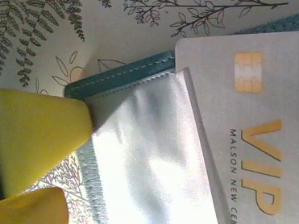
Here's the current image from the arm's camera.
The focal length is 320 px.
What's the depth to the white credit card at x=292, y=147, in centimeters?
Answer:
7.8 centimeters
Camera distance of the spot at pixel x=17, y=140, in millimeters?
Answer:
103 millimeters
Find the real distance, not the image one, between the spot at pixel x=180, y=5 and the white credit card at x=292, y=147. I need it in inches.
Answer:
2.4 inches
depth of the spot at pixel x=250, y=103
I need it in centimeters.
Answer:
8.4 centimeters
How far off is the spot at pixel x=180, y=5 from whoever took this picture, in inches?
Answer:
4.2 inches
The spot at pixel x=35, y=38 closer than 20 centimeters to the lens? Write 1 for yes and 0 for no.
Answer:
1
